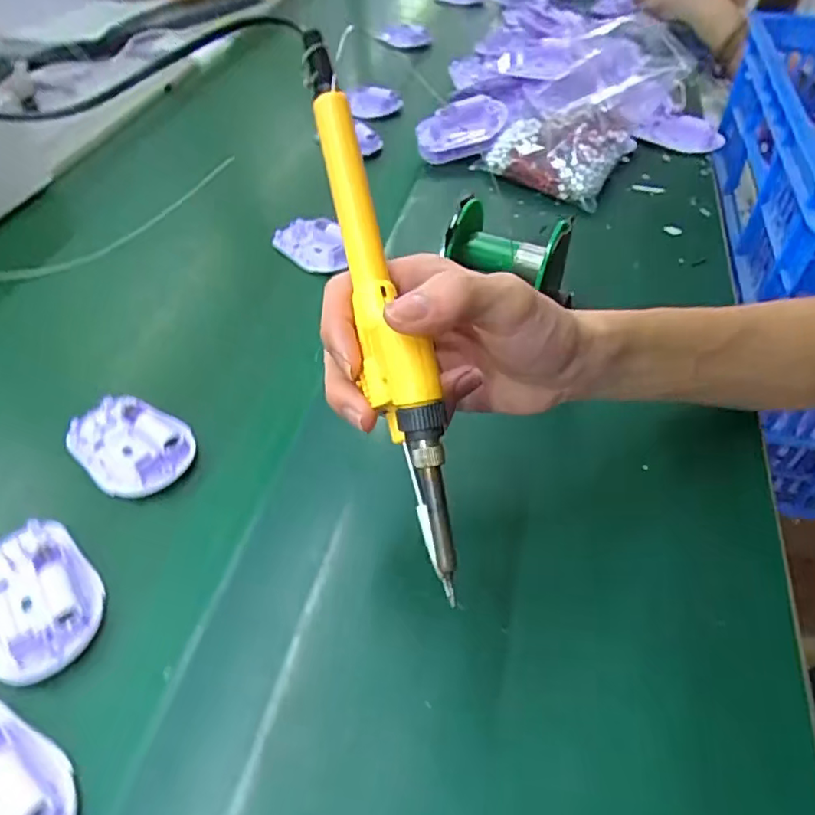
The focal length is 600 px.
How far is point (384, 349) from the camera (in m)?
0.234
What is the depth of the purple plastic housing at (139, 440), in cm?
40.3
